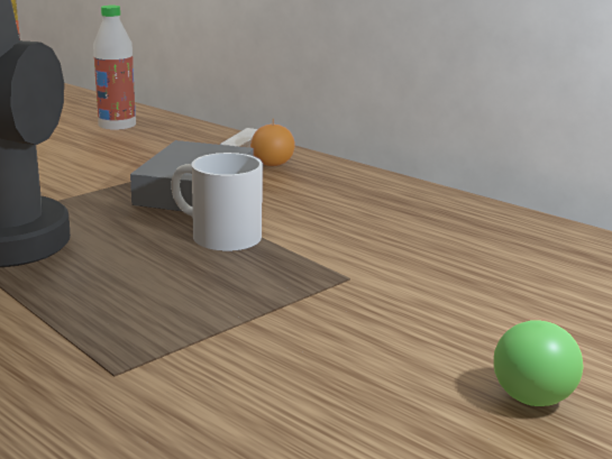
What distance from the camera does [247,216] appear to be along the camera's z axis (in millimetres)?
952

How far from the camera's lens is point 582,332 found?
2.696ft

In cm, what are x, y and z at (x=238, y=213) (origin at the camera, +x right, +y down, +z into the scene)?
(-7.3, -1.7, 94.4)

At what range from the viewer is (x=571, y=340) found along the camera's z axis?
68.8cm

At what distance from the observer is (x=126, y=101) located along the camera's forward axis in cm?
137.5

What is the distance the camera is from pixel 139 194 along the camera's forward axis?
1.066m

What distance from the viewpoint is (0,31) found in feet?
2.723

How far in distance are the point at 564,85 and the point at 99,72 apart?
69.2 cm

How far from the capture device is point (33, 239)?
2.954 ft

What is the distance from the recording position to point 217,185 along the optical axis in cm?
92.9

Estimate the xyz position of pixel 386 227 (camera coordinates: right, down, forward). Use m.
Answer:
(0.094, -0.003, 1.039)

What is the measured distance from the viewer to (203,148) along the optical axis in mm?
1156

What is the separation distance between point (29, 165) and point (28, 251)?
9.3 centimetres

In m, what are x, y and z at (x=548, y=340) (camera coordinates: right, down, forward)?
(0.183, 0.084, 0.679)
